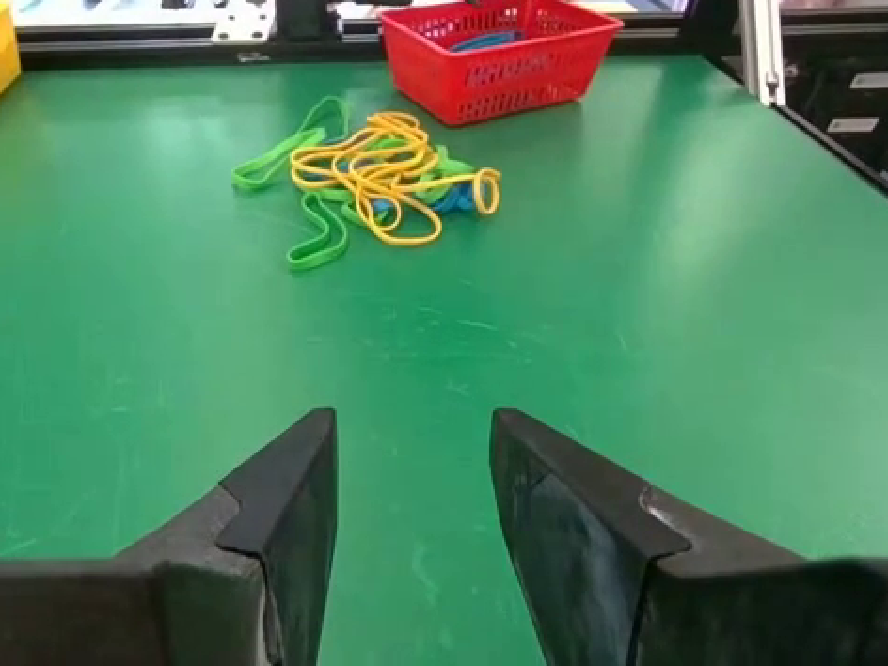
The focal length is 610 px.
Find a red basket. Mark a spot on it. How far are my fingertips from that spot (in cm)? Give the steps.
Where the fingertips would meet: pixel (413, 439), depth ≈ 11.0 cm
Red basket: pixel (484, 83), depth ≈ 42.5 cm
Ahead = object depth − fingertip depth = 42.5 − 11.0 = 31.5 cm
Right of the fingertips ≈ 7.9 cm
Down from the fingertips ≈ -19.4 cm
Total distance = √(ahead² + right² + down²) = √(31.5² + 7.9² + (-19.4)²) = 37.8 cm
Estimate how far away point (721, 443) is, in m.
0.235
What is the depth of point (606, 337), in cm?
27.9
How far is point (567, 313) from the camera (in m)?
0.292
